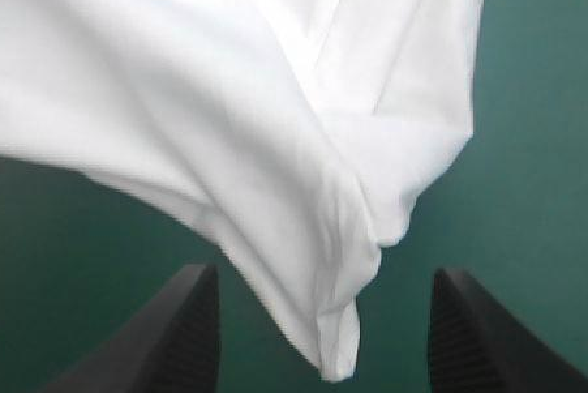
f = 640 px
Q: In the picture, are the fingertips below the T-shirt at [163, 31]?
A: Yes
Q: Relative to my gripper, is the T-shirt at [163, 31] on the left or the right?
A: Left
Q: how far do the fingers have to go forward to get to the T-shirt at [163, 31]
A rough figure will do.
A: Approx. 6 inches
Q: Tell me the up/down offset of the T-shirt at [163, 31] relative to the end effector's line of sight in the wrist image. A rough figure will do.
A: 1 inch up
